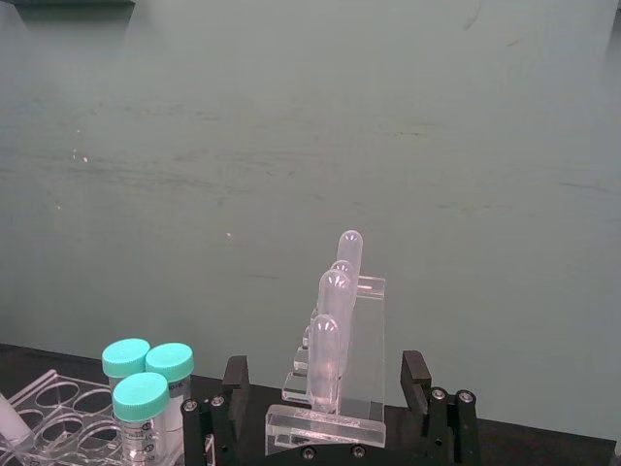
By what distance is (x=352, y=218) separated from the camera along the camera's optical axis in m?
0.74

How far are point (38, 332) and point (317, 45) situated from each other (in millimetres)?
971

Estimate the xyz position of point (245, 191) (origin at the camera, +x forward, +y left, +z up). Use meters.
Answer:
(0.760, 0.127, 0.084)

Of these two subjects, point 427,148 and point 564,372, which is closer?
point 427,148

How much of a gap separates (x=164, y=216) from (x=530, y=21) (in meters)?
0.75

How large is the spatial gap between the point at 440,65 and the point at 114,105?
2.032 feet

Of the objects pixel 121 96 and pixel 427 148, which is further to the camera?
pixel 121 96

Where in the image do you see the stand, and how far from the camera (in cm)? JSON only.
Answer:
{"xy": [335, 388], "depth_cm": 16.8}

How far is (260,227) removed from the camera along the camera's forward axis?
2.549 feet

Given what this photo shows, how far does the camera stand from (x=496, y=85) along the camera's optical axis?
2.041 ft

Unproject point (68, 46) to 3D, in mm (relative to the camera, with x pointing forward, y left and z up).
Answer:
(744, 473, 370)

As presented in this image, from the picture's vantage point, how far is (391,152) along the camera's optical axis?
2.241 feet

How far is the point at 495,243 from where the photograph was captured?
2.282ft

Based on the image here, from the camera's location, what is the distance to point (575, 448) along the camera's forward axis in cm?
36.5

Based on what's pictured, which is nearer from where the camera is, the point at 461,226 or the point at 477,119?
the point at 477,119

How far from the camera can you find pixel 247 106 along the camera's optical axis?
70.9 cm

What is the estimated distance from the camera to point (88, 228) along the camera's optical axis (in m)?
0.85

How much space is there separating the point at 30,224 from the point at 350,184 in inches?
29.17
